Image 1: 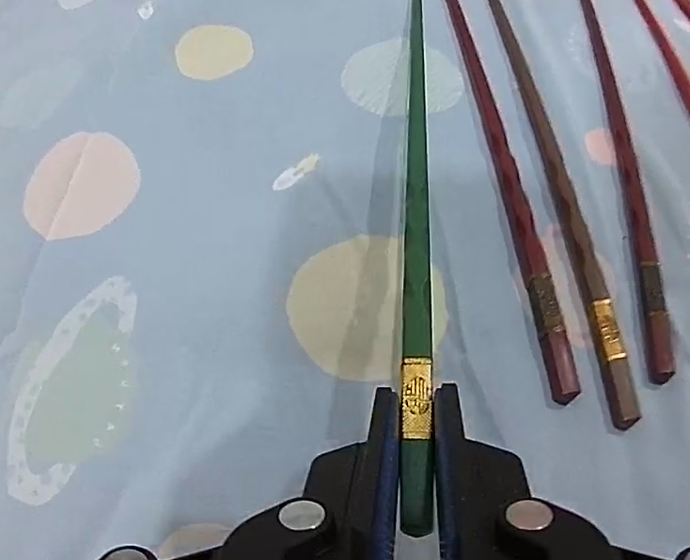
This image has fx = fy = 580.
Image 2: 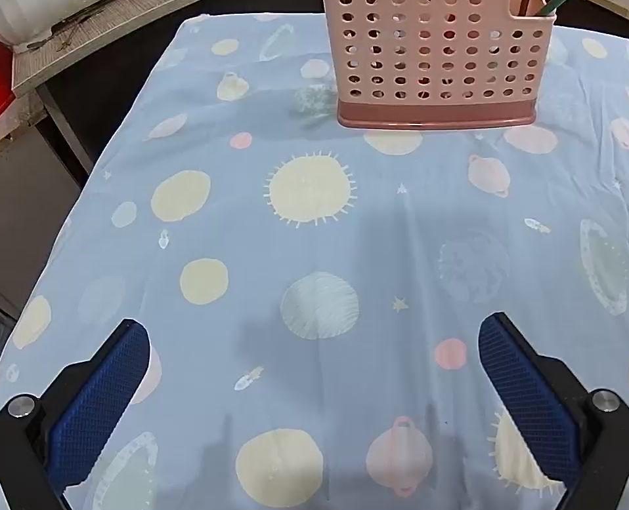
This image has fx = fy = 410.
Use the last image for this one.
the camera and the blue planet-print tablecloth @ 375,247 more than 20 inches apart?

No

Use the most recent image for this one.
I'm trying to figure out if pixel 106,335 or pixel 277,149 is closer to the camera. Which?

Pixel 106,335

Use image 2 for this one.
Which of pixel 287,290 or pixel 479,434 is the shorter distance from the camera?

Pixel 479,434

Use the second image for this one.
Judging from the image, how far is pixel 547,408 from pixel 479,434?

5.8 inches

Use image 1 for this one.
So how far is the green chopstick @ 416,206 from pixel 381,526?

4.4 inches

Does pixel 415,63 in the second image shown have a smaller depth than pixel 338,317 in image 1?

No

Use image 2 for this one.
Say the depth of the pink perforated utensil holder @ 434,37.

10.2 inches

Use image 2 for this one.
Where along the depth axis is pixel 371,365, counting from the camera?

9.0 inches

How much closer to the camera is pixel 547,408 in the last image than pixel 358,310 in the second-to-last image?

4.0 inches

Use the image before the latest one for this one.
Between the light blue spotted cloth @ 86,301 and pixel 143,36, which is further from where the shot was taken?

Pixel 143,36

